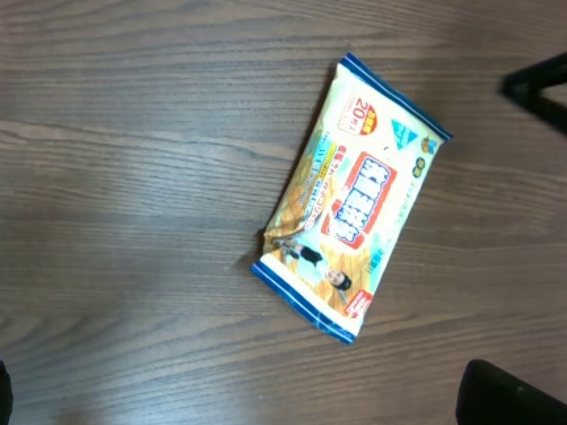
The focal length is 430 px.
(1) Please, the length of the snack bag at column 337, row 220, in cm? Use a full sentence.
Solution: The real-world length of the snack bag at column 337, row 220 comes to approximately 23.4 cm.
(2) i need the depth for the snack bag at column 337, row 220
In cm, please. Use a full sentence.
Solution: The photo places the snack bag at column 337, row 220 at a depth of 40.7 cm.
